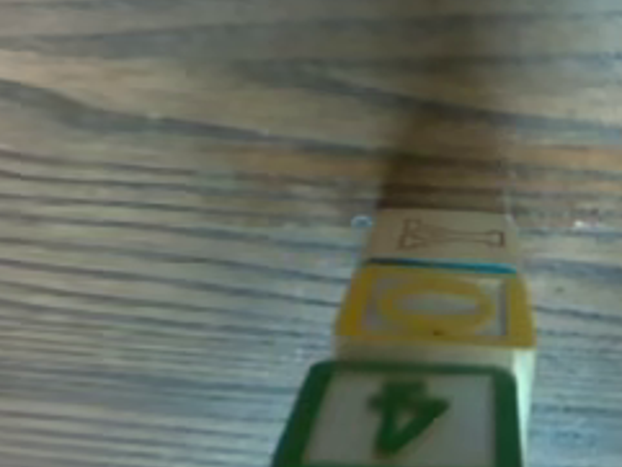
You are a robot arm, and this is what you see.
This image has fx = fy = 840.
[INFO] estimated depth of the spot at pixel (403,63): 16.8 cm
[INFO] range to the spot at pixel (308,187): 18.0 cm
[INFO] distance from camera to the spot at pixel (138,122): 18.3 cm
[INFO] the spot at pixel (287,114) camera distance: 17.6 cm
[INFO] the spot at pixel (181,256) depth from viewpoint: 19.1 cm
